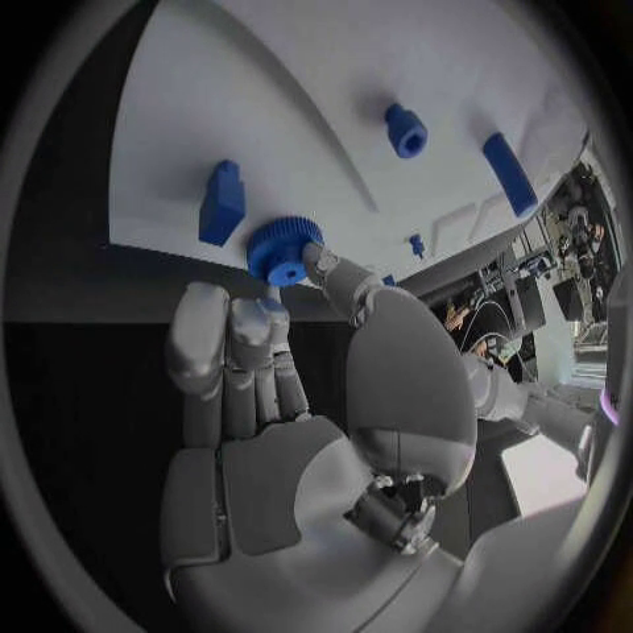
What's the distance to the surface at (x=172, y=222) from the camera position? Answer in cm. 8.1 centimetres.
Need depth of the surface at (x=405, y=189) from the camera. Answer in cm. 10.0 centimetres.
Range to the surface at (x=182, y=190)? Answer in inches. 2.7 inches.
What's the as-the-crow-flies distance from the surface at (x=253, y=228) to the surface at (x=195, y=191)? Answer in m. 0.046 metres.
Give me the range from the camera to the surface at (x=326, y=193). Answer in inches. 3.9 inches.
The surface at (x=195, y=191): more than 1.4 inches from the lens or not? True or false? True.
